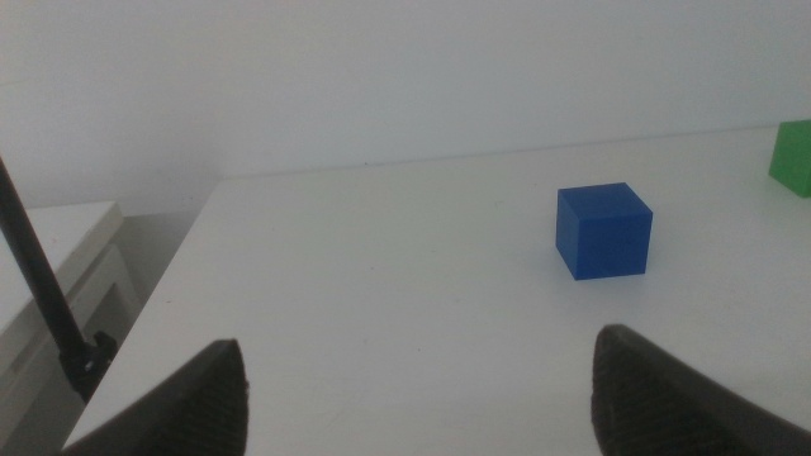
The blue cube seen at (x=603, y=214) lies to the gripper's right.
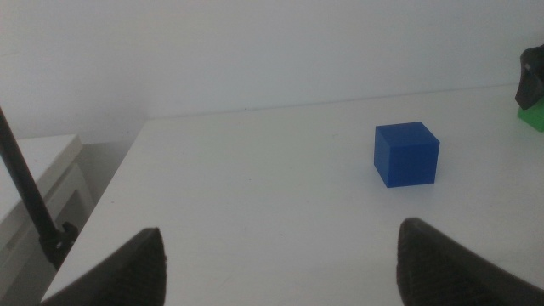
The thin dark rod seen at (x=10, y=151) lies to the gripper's left.
